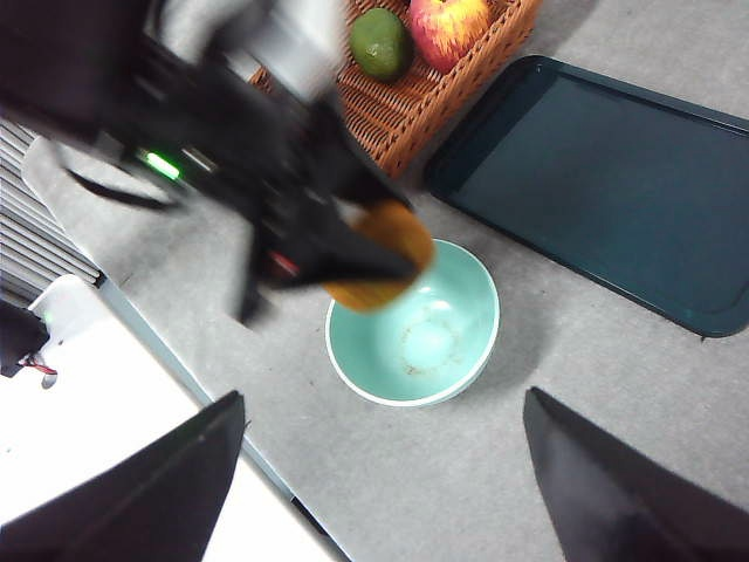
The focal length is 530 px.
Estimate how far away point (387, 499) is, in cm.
35.7
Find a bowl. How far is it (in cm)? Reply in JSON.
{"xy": [414, 351], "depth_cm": 39.7}
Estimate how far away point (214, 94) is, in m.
0.203
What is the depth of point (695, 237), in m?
0.362
